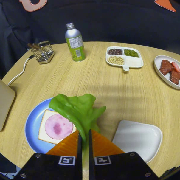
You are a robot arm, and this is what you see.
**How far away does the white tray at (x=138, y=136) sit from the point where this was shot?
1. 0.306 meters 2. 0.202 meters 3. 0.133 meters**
2.

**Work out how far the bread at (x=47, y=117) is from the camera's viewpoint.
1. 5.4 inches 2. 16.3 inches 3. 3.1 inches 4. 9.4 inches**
4.

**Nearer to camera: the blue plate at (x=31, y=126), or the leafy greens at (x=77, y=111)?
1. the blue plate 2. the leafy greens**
2.

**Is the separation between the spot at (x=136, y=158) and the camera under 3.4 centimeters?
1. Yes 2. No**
2.

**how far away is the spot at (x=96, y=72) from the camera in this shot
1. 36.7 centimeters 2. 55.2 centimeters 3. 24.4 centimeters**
1.

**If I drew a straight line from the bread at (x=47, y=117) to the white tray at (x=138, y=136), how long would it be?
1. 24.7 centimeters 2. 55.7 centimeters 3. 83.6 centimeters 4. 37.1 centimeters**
1.

